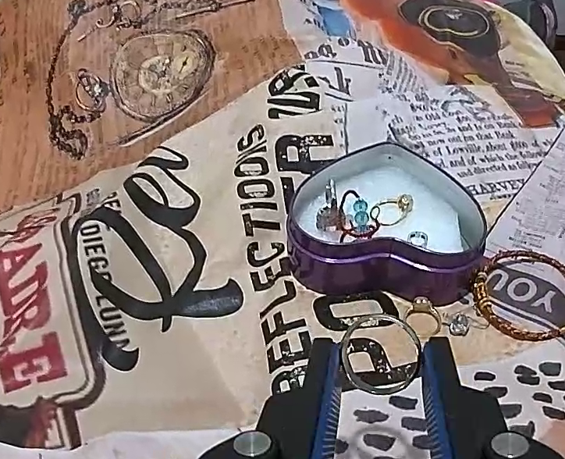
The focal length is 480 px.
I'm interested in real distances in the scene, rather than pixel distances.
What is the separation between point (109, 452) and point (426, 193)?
8.31 inches

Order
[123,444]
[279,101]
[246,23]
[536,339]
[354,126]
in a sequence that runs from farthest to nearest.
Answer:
[246,23]
[279,101]
[354,126]
[536,339]
[123,444]

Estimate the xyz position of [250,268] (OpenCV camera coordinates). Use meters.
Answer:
(-0.018, 0.021, 0.265)

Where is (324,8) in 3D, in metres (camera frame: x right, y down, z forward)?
(0.047, -0.306, 0.618)

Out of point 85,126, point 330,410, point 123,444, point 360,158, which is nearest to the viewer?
point 330,410

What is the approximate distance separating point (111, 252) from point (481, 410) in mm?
237

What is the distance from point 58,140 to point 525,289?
487 mm

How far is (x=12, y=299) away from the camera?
0.816ft

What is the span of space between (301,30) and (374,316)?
0.40 metres

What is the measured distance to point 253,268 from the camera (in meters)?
0.27

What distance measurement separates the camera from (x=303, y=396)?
0.10 m

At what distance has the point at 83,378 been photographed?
22.8 centimetres

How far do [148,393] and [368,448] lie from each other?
11.0cm

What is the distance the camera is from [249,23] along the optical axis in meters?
0.53

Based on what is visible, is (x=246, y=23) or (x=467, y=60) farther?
(x=467, y=60)

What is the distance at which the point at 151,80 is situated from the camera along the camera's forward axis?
1.729ft

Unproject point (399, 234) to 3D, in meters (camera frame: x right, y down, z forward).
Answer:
(0.060, 0.003, 0.240)

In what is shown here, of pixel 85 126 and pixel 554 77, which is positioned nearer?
pixel 85 126

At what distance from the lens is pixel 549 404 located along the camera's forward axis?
0.560 ft

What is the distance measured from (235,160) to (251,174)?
26mm

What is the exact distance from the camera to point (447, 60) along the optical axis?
595mm

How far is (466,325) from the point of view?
220mm

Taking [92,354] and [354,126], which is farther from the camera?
[354,126]
